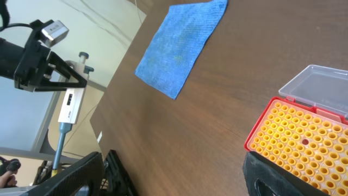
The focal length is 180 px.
<question>What's the fingertip-to-target distance if the target is the tip box at (304, 147)? Round it.</question>
<answer>18 cm</answer>
<question>What is the Euclidean distance from the gripper fingertips to the pipette at (71, 103)? Round it.</question>
<answer>31 cm</answer>
